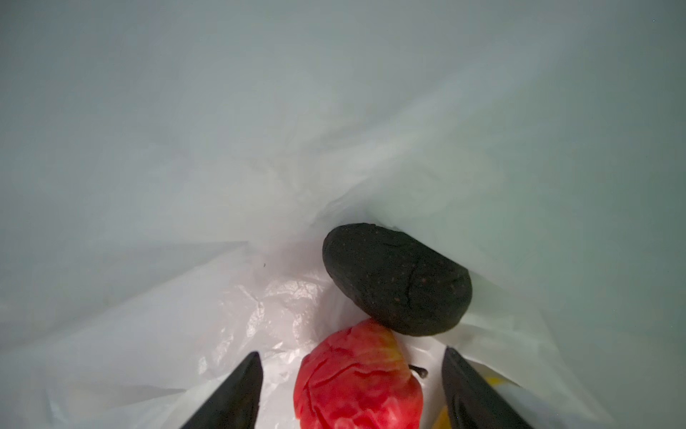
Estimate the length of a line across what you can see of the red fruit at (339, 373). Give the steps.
Physical size ≈ 6.4 cm
Edge pixels: (298, 373), (412, 373)
Apparent size = 412 - 298 = 114 px
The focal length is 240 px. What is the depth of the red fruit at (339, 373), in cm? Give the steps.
Distance = focal length * physical size / apparent size = 240 * 6.4 / 114 = 13.5 cm
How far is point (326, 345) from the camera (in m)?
0.146
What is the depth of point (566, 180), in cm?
16.8
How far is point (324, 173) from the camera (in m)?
0.195
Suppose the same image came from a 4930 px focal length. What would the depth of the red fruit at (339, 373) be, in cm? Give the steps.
Distance = focal length * physical size / apparent size = 4930 * 6.4 / 114 = 276.8 cm
